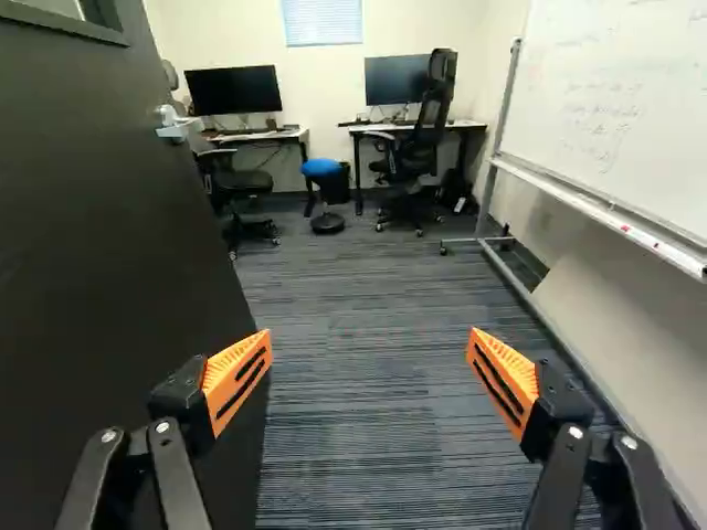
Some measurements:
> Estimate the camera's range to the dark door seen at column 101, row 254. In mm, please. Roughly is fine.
403
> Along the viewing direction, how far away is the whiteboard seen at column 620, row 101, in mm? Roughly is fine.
815
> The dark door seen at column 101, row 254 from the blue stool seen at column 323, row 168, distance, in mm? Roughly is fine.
1818
